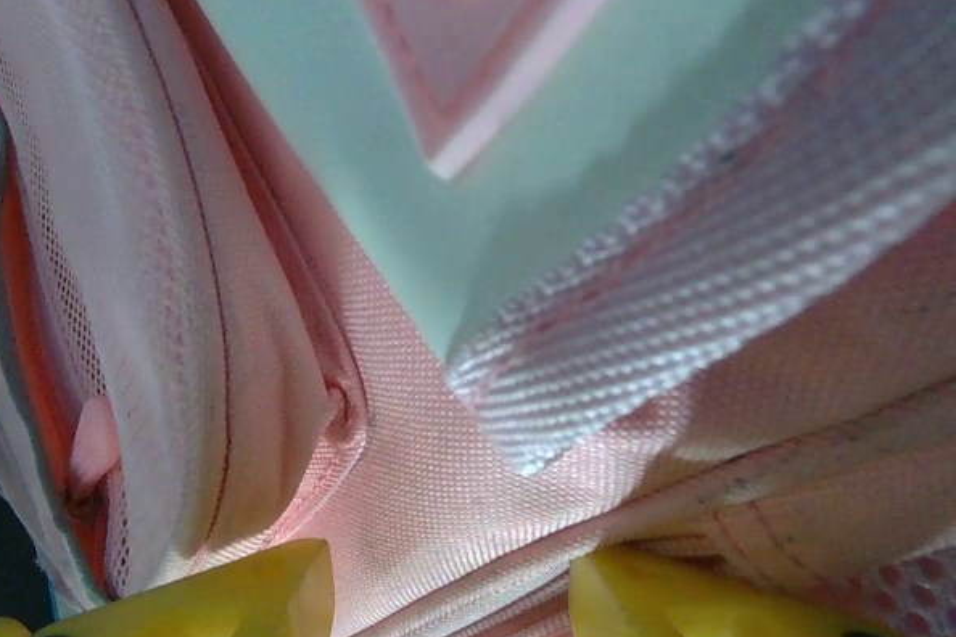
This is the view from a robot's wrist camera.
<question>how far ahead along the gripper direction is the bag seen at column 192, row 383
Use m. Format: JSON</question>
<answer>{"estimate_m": 0.011}</answer>
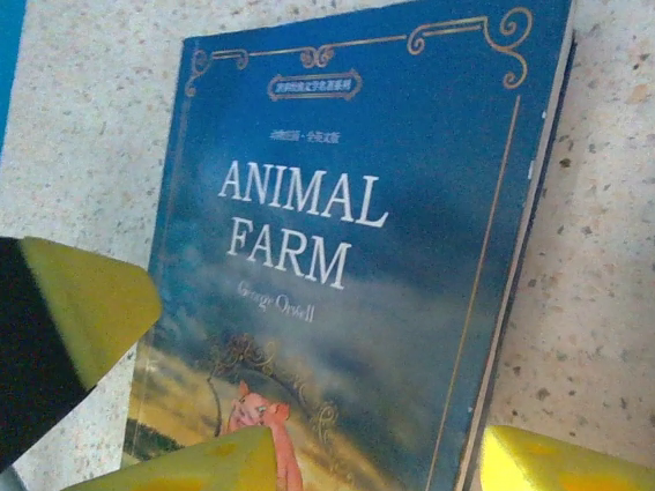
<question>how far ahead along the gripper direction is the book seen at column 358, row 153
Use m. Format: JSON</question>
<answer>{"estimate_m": 0.058}</answer>
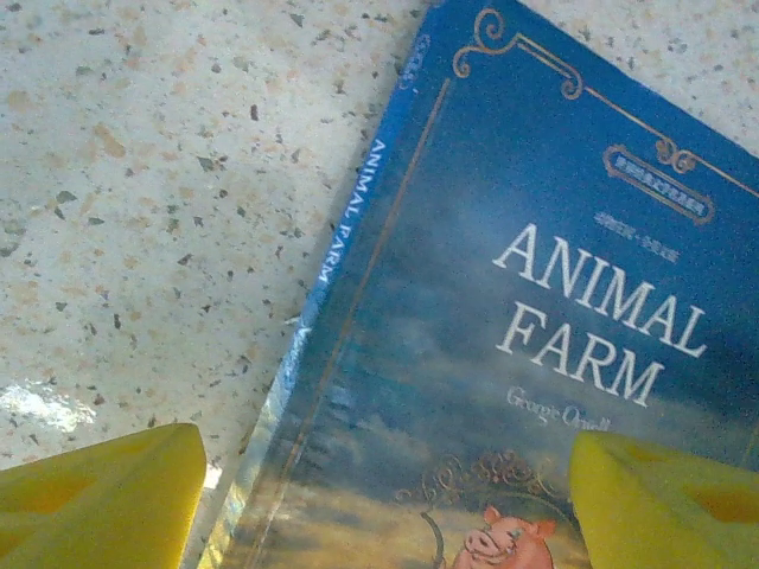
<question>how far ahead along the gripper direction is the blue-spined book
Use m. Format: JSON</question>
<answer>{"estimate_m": 0.038}</answer>
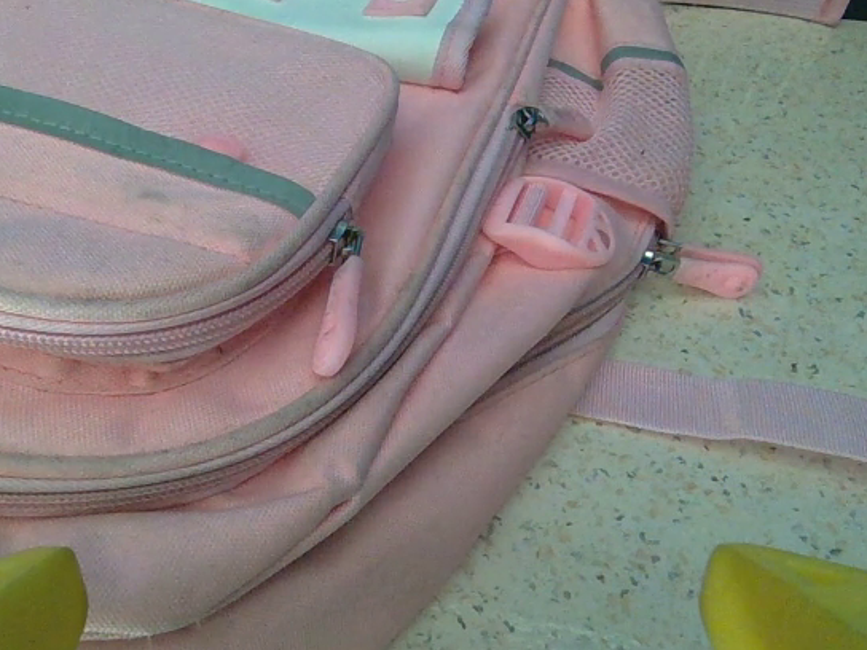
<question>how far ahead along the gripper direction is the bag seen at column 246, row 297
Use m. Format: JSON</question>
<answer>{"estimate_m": 0.059}</answer>
